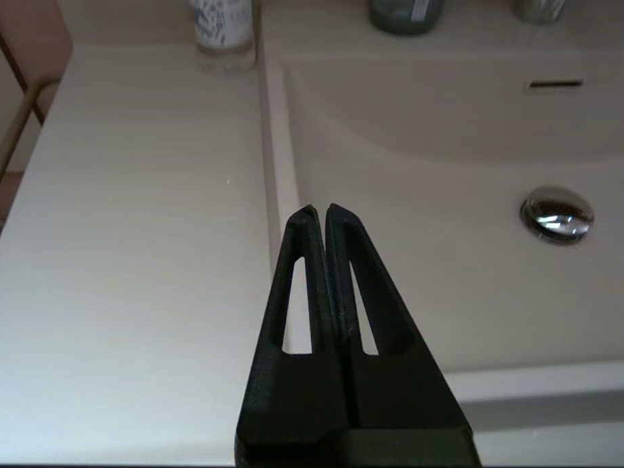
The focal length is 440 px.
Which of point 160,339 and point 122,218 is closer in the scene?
point 160,339

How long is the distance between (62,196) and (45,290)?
0.298 ft

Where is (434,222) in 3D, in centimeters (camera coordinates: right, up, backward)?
(12.6, 1.2, -46.6)

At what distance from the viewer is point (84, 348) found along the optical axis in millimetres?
269

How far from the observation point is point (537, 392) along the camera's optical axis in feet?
0.831

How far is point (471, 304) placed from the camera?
1.349 feet

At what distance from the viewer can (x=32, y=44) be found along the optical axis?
49.1 centimetres

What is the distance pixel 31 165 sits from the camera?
0.360 m

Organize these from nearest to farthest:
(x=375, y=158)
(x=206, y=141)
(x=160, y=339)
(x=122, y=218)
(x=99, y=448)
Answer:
1. (x=99, y=448)
2. (x=160, y=339)
3. (x=122, y=218)
4. (x=206, y=141)
5. (x=375, y=158)

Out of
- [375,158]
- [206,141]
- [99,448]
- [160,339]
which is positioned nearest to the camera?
[99,448]

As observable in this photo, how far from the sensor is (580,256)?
46.6 cm

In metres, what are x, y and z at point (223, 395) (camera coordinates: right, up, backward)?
(-0.054, -0.098, -0.262)

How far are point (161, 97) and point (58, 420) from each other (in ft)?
1.073

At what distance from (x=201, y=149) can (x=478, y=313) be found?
295mm

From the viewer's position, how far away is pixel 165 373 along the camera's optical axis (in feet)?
0.873

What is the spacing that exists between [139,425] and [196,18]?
0.386 metres

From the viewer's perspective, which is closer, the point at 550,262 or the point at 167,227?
the point at 167,227

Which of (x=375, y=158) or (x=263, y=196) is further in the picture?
(x=375, y=158)

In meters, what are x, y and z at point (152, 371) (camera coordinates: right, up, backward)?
(-0.100, -0.086, -0.266)

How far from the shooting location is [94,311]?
286mm

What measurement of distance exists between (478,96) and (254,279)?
0.326 m

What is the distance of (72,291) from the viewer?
0.293 metres

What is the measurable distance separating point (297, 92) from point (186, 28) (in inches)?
6.74
